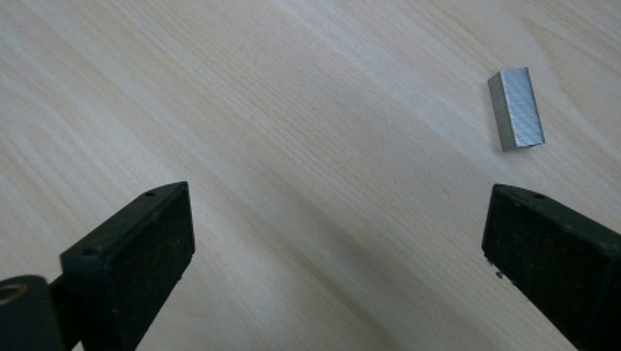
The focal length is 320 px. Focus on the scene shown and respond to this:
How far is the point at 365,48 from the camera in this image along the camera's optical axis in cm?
15.0

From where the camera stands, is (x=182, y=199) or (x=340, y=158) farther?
(x=340, y=158)

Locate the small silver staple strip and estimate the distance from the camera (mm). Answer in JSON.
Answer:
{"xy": [516, 108], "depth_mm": 132}

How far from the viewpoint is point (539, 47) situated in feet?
0.476

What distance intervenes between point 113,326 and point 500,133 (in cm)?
15.4

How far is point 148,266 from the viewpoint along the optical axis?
69 mm

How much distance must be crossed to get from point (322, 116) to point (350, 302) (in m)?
0.083

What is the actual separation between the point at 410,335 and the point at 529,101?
4.34 inches

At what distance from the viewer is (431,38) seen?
14.9cm

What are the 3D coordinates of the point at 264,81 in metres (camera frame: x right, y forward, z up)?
(-0.022, 0.151, 0.045)

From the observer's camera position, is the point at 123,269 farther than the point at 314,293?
No

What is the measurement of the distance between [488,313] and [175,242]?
128 mm

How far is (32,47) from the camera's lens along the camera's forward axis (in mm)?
161

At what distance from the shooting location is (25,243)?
149mm

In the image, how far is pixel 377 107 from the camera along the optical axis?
0.146m

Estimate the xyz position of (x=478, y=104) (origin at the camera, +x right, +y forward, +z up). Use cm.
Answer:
(7.6, 14.4, 3.2)

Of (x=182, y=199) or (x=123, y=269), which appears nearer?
(x=123, y=269)

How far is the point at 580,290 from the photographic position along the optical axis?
0.063 meters
